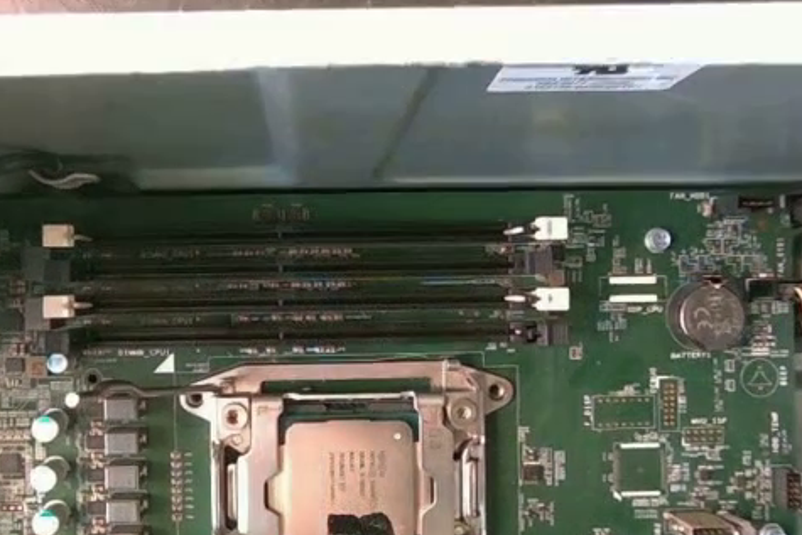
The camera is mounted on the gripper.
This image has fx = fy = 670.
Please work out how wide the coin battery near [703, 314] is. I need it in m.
0.023 m.
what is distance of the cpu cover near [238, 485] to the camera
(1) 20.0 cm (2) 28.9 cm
1
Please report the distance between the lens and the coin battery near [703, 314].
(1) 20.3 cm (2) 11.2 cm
1
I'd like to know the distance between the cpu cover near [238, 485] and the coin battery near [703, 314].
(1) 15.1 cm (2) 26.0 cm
1
